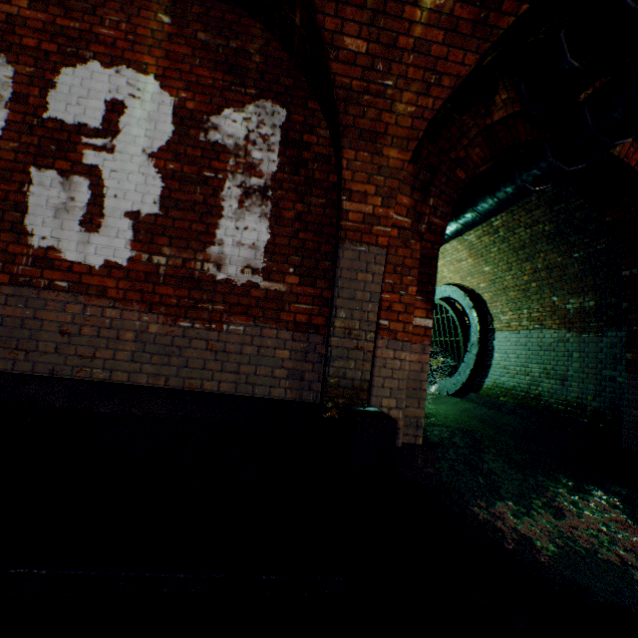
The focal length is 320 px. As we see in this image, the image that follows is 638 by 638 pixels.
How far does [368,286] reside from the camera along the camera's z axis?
304 cm

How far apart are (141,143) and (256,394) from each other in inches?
103

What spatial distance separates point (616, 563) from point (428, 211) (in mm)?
3398

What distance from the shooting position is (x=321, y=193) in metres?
3.24

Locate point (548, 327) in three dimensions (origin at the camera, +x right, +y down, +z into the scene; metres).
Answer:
(4.70, 0.17, 6.52)

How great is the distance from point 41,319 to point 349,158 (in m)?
3.13

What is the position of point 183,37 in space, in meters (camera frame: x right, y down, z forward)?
(-1.34, -2.79, 3.16)

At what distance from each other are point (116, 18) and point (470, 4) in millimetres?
3243

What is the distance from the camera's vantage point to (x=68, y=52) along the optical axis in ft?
9.83

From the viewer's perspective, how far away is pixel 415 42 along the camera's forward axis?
2727 mm

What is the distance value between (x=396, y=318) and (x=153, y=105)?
313 centimetres

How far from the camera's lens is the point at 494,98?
3.45 meters

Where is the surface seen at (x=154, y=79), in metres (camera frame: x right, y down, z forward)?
(-1.60, -2.32, 3.09)

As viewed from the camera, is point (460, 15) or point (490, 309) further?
point (490, 309)

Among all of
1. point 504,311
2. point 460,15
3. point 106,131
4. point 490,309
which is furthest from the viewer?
point 490,309

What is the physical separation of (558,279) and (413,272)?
4886mm

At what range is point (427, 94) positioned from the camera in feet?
9.55

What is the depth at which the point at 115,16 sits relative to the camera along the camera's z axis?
3.08 metres

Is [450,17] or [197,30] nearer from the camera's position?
[450,17]

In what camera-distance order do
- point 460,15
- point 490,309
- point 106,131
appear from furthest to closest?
1. point 490,309
2. point 106,131
3. point 460,15

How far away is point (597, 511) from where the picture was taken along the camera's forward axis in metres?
3.54

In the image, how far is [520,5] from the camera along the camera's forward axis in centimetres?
260
